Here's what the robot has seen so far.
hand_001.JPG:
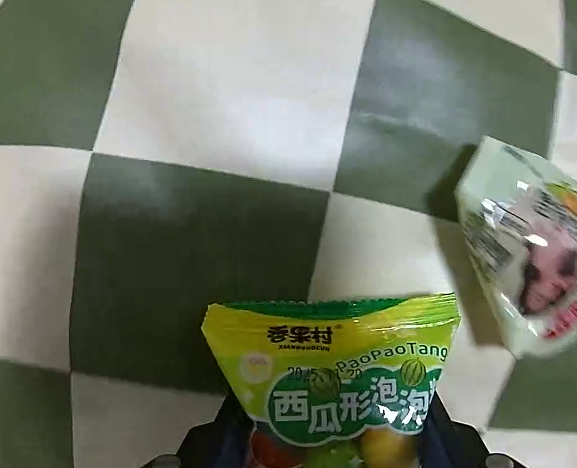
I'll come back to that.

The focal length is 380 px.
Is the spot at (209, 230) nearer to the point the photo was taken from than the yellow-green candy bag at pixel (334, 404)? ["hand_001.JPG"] no
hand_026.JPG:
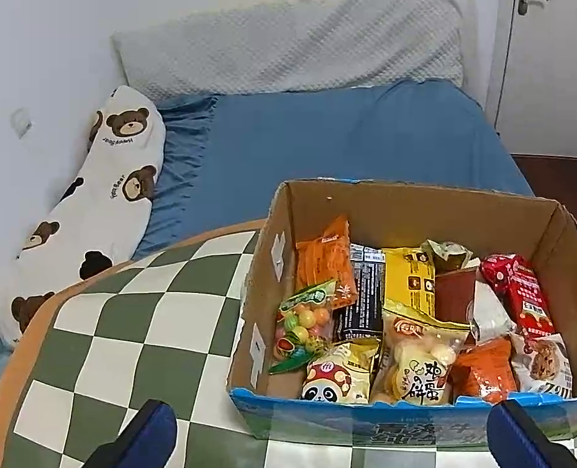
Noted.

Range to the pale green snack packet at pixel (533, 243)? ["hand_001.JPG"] approximately 10 centimeters
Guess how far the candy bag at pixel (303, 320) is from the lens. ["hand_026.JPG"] approximately 36 centimeters
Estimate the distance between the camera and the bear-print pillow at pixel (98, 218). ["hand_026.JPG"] approximately 108 centimeters
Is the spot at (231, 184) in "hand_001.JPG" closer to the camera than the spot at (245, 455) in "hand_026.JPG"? yes
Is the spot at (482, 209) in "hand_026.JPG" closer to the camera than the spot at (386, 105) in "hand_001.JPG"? no
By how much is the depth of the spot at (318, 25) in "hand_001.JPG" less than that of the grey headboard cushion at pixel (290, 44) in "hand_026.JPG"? 137 centimeters
